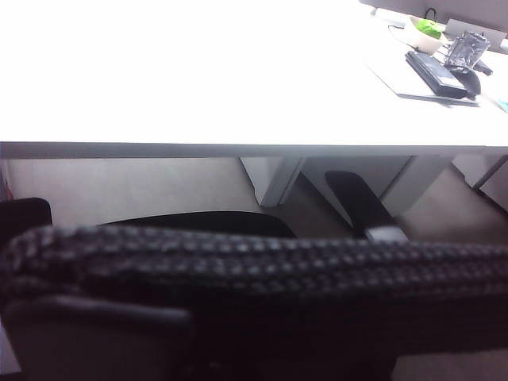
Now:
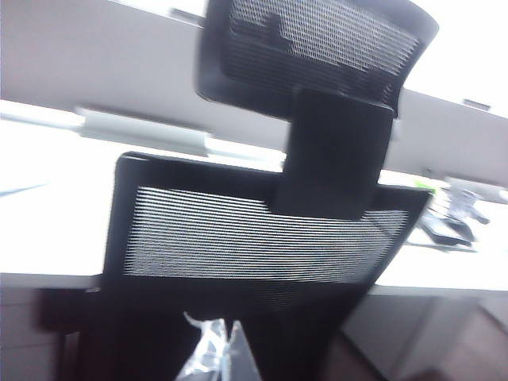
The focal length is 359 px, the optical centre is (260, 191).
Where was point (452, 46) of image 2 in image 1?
out of view
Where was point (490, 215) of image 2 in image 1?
[491, 65]
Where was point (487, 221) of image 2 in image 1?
[490, 73]
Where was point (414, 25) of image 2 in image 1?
out of view
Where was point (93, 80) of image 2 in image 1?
out of view
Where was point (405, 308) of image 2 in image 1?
[385, 164]
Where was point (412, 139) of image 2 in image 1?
out of view
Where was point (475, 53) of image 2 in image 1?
out of view
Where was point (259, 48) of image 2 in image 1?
out of view
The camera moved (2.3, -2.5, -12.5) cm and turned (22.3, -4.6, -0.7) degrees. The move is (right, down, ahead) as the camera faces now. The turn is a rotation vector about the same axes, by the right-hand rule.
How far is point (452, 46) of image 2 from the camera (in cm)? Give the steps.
Same point in image 1: out of view, so can't triangulate
Depth by eye ≈ 154.5 cm
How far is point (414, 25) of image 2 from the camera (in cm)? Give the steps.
Same point in image 1: out of view, so can't triangulate
Depth by eye ≈ 40.6 cm
